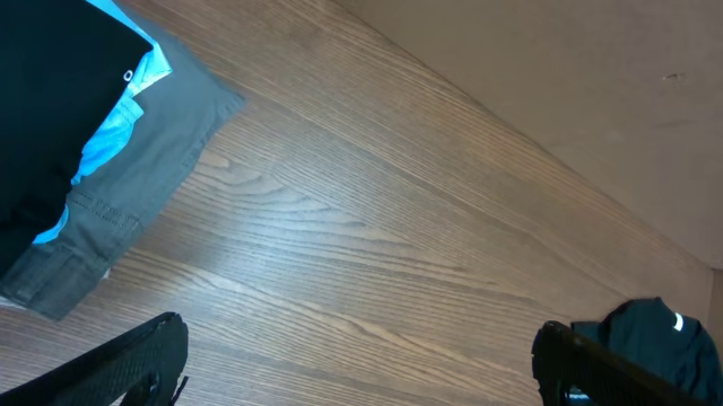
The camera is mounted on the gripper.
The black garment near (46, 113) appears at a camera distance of 25 centimetres.
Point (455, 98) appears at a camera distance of 57 centimetres.
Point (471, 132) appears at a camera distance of 58 centimetres.
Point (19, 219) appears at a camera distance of 25 centimetres.
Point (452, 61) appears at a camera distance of 51 centimetres.
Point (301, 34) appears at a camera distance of 46 centimetres.
